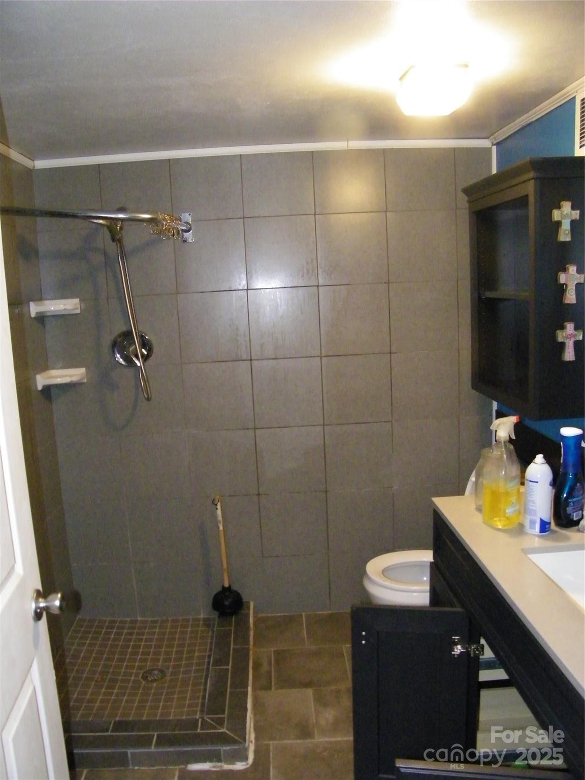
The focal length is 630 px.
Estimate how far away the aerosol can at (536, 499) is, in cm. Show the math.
Endpoints: (539, 453), (537, 535)
Actual span ≈ 19.9 cm
Span in pixels = √((539 − 537)² + (535 − 453)²) = 82 px
Depth = focal length × actual span ÷ span in pixels = 630 × 19.9 ÷ 82 = 152.9 cm
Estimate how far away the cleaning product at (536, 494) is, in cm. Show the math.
Endpoints: (540, 454), (537, 535)
Actual span ≈ 19.9 cm
Span in pixels = √((540 − 537)² + (535 − 454)²) = 81 px
Depth = focal length × actual span ÷ span in pixels = 630 × 19.9 ÷ 81 = 154.8 cm
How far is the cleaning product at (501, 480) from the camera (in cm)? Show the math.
Endpoints: (501, 417), (501, 530)
Actual span ≈ 28.2 cm
Span in pixels = 530 − 417 = 113 px
Depth = focal length × actual span ÷ span in pixels = 630 × 28.2 ÷ 113 = 157.2 cm
